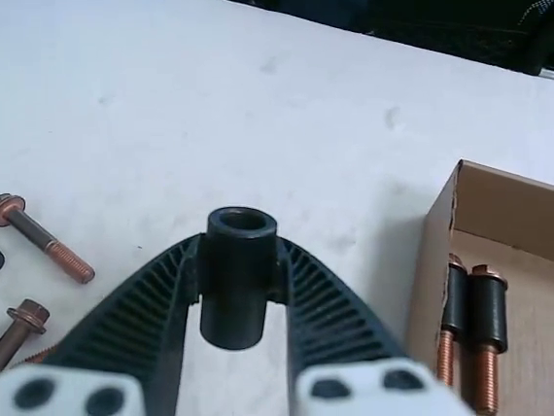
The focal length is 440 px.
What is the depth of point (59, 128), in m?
0.328
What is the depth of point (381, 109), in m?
0.379
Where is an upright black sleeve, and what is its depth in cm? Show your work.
Position in the image: (238, 281)
Endpoints: (242, 207), (242, 349)
Size in pixels = 349 - 207 = 142 px
True size: about 4.1 cm
Distance from the camera = focal length * true size / size in pixels = 440 * 4.1 / 142 = 12.7 cm
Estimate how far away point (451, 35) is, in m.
0.706
